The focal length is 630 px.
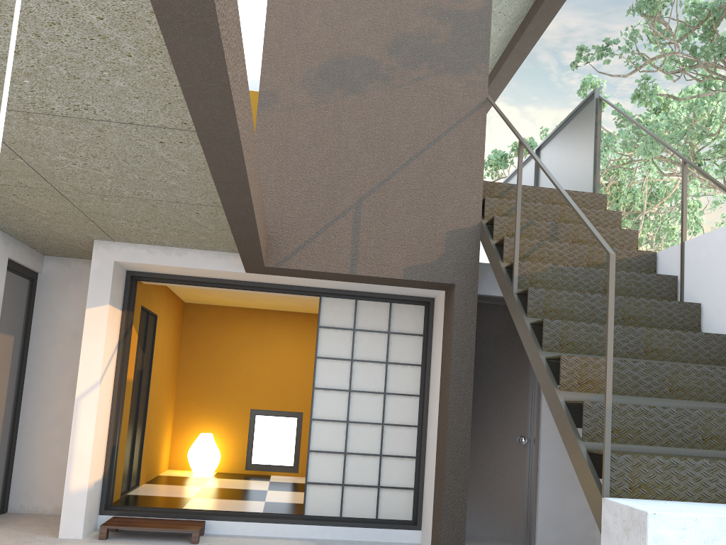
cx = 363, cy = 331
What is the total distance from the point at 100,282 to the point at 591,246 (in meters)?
3.57

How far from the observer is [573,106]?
1727 cm

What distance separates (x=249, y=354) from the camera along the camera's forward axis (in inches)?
311

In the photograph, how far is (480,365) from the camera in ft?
16.7

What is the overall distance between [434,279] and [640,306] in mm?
1461

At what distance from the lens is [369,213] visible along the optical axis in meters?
4.66

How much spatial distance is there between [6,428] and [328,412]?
2.63 metres

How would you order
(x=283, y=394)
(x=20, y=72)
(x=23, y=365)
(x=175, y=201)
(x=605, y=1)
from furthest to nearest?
(x=605, y=1)
(x=283, y=394)
(x=23, y=365)
(x=175, y=201)
(x=20, y=72)

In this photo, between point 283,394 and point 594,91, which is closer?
point 594,91

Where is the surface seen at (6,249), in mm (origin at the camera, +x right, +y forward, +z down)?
(-2697, 4730, -621)

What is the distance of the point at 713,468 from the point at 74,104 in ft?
9.96

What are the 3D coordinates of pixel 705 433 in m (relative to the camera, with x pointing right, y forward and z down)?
(1.63, 2.98, 0.48)

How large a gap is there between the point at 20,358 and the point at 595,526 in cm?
489

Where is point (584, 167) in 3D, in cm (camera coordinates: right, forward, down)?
(201, 569, -149)

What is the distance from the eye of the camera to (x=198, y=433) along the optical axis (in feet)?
25.3

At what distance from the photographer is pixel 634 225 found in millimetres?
11987

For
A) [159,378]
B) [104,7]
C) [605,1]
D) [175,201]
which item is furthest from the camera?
[605,1]

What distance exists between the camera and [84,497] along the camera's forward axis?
4522mm

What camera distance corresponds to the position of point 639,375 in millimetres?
3248

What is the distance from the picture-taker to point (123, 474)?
550cm

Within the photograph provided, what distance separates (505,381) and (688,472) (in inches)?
95.1

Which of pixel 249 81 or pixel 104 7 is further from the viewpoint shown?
pixel 249 81
